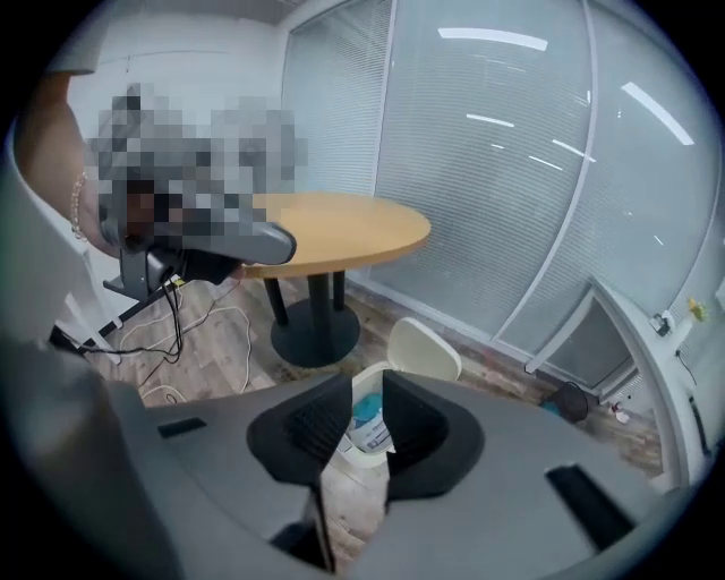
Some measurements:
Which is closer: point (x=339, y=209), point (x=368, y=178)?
point (x=339, y=209)
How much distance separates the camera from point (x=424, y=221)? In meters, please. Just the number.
0.587
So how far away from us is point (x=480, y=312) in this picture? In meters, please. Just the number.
1.015
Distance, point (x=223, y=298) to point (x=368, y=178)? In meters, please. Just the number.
1.448
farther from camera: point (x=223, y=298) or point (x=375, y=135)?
point (x=223, y=298)
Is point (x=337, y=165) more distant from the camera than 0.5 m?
Yep.
